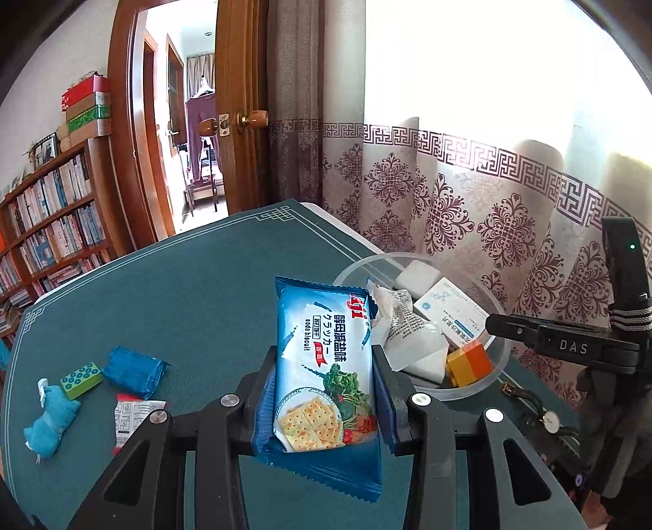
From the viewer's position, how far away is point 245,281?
1.159 ft

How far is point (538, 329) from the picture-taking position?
0.407 feet

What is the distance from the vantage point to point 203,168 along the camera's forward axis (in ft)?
7.879

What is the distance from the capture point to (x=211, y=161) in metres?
2.343

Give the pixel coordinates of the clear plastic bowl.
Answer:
(499,367)

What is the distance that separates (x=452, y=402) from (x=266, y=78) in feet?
3.696

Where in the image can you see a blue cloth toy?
(49,420)

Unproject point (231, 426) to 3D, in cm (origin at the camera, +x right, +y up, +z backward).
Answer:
(-3.1, -4.5, -6.8)

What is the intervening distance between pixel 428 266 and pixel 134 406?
39.0cm

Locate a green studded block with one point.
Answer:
(81, 378)

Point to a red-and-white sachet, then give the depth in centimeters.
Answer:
(130,415), 15.7 centimeters

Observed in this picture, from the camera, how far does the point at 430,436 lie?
60 millimetres

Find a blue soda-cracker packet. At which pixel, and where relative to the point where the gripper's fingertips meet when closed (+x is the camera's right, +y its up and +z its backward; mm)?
(321,325), offset (-3, 17, 15)

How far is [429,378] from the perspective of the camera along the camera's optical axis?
0.212m

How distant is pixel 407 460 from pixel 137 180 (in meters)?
1.469

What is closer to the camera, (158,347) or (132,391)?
(132,391)

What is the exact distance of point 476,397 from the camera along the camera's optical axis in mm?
213

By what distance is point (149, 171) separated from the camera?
1071 millimetres

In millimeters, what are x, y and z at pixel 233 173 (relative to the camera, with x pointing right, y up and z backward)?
(-228, 274, -533)

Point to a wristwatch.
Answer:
[546, 420]

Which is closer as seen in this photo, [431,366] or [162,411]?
[162,411]

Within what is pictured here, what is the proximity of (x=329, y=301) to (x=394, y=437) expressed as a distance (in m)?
0.073

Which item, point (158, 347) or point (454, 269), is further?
point (454, 269)
